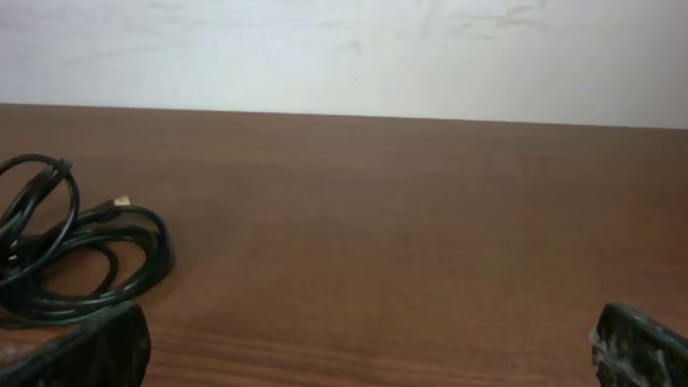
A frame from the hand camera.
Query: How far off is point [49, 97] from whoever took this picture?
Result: Maybe 69.7 cm.
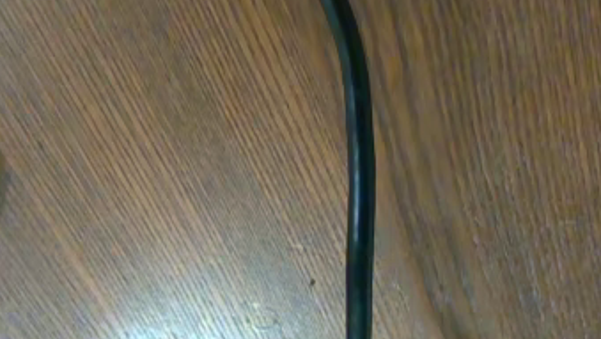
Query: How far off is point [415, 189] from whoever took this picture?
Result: Maybe 18.7 cm.
